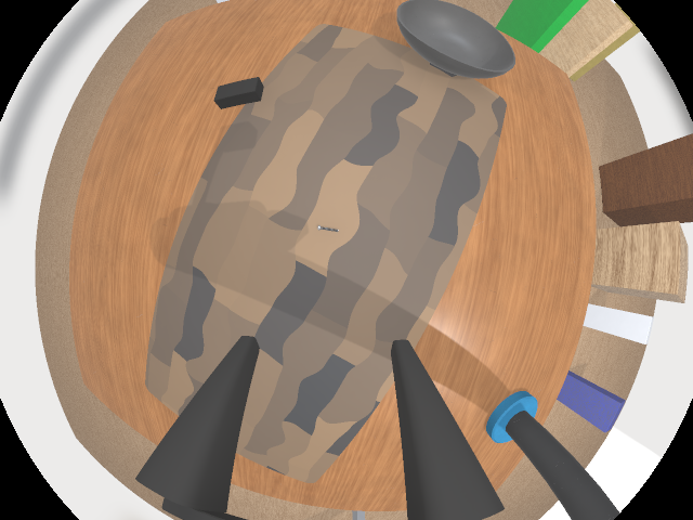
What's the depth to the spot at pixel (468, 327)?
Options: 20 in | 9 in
9 in

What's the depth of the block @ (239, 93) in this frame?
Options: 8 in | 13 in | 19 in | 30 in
8 in

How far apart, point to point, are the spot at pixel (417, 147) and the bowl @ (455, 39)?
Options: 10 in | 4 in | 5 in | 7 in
10 in

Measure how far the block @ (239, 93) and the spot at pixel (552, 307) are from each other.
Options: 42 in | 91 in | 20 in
20 in

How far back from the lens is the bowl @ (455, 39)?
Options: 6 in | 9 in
9 in

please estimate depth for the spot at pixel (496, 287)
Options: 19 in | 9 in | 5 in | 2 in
9 in

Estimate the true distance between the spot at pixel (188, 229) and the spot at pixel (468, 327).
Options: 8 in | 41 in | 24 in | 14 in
14 in

